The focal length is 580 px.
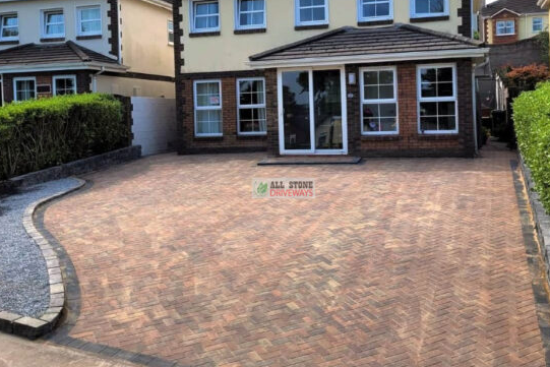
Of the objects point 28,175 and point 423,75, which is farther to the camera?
point 423,75

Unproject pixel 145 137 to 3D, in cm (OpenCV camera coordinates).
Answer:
(-452, -160, 2027)

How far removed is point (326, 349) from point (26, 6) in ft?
73.3

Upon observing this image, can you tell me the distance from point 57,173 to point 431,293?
1113cm

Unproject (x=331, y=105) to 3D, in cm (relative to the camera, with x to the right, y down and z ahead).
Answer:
(165, -227, 1670)

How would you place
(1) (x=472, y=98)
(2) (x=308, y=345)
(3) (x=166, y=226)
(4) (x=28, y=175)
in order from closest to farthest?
(2) (x=308, y=345) → (3) (x=166, y=226) → (4) (x=28, y=175) → (1) (x=472, y=98)

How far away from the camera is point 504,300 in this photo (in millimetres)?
5661

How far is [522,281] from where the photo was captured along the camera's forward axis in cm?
612

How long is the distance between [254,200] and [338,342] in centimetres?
599

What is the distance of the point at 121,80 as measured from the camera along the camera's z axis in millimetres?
22547

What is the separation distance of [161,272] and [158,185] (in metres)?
6.43

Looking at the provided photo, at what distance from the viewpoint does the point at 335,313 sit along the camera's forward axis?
18.3ft

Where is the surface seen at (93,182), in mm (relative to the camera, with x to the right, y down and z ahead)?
(-4433, -24, 14100)

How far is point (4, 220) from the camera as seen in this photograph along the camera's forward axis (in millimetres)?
9870

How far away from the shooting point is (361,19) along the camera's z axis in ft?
59.9

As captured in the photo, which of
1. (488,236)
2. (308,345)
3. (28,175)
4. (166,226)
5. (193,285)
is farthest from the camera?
(28,175)

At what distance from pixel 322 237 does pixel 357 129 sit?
28.9 ft

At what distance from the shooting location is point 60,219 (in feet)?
32.6

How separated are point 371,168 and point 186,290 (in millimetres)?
8739

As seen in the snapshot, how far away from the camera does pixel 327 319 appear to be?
547cm

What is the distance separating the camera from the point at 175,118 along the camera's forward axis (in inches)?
895

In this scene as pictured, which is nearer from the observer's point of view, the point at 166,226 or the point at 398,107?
the point at 166,226

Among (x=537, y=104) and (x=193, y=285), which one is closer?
(x=193, y=285)
